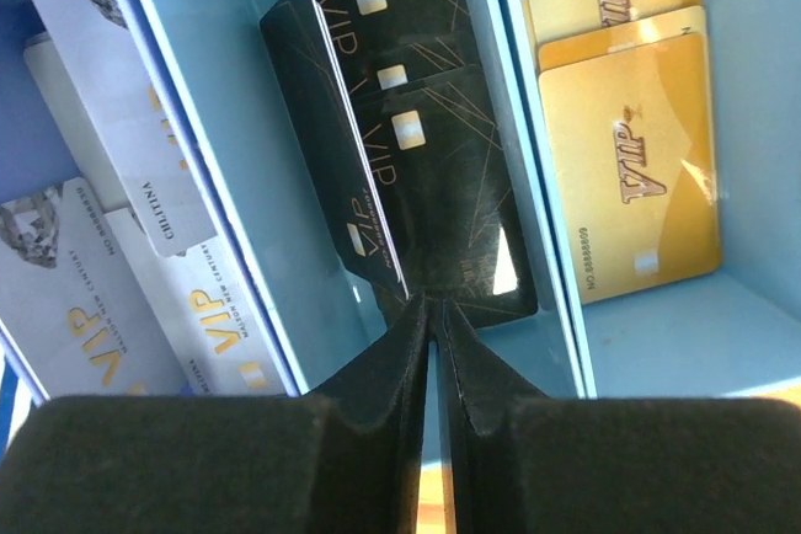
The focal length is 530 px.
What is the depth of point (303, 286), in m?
0.156
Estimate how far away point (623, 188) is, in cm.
18.3
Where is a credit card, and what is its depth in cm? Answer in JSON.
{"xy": [625, 100], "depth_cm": 17.3}
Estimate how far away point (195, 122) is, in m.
0.121
